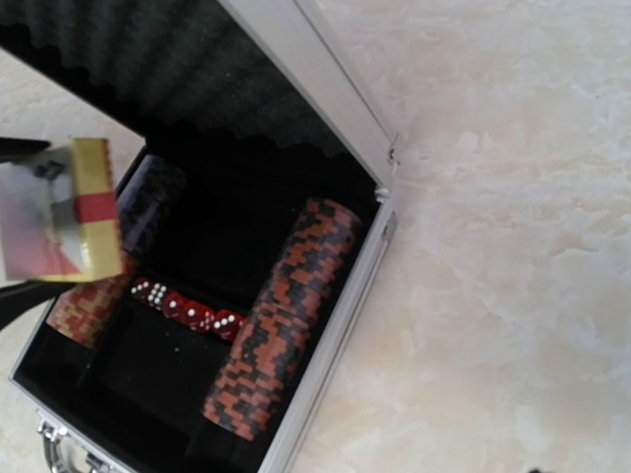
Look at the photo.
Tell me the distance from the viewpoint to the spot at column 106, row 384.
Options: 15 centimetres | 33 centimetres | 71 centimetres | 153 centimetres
33 centimetres
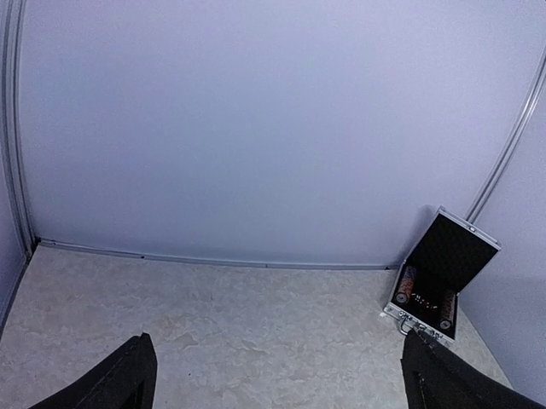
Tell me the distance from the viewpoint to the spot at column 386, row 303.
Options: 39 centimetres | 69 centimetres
69 centimetres
